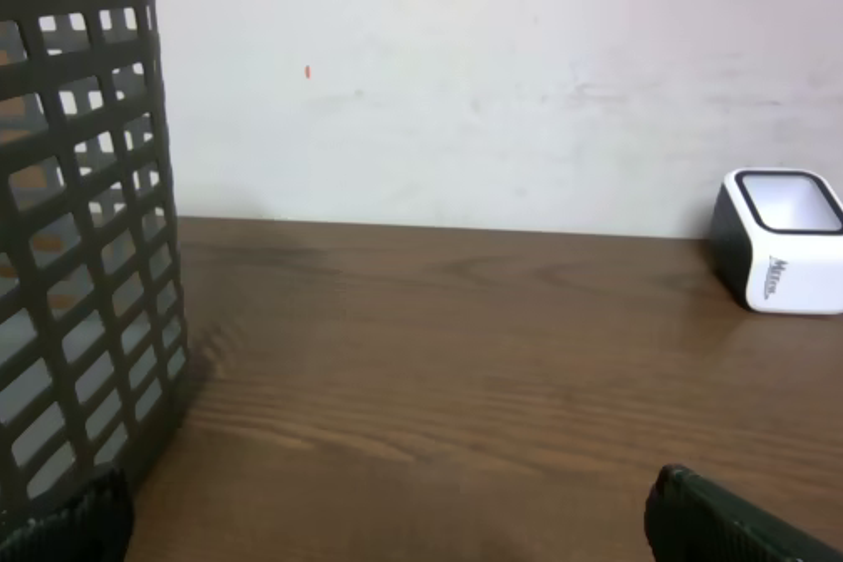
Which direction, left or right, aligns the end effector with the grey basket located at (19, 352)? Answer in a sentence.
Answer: Relative to my fingers, the grey basket is on my left.
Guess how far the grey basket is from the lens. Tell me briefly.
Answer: The grey basket is at a depth of 19.4 centimeters.
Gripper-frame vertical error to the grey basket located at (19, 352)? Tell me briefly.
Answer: It's 2.9 centimeters down in the gripper's frame.
